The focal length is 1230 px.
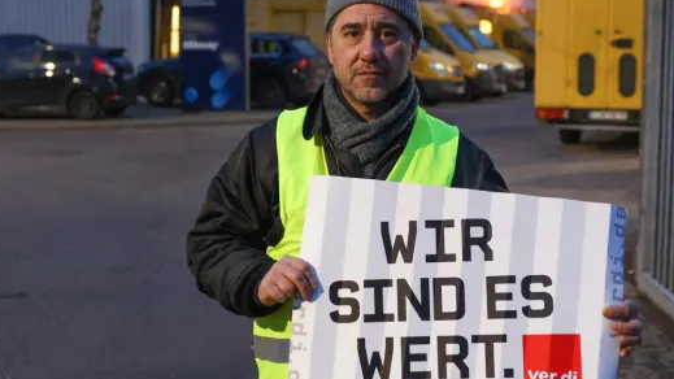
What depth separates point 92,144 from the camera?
2057 centimetres

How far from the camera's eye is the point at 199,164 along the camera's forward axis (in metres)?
17.5

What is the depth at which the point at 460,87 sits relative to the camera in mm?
30941

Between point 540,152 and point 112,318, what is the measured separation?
464 inches

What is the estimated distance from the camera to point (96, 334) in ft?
24.9

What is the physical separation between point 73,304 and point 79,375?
6.17ft

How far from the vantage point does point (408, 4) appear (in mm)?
2835

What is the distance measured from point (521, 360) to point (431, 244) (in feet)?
1.08

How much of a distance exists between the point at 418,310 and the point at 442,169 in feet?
1.11

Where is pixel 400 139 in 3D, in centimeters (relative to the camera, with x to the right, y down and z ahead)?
(15, -12, 288)

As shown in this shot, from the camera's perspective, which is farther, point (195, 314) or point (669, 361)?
point (195, 314)

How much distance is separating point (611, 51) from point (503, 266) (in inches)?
653

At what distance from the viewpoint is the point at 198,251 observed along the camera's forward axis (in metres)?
2.91

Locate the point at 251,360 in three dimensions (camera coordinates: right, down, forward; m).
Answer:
(-0.48, 0.96, 6.93)

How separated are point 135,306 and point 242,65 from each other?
66.3 ft

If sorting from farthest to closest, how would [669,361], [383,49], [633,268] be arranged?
1. [633,268]
2. [669,361]
3. [383,49]

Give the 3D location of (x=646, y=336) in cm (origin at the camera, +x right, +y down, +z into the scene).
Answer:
(185, 88, 736)

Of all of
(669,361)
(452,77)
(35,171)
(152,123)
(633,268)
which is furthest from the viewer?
(452,77)

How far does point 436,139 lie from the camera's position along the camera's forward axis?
9.55ft

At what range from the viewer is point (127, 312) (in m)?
8.21

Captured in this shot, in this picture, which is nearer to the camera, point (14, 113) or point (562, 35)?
point (562, 35)

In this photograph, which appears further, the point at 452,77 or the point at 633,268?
the point at 452,77

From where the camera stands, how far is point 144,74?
3099 centimetres
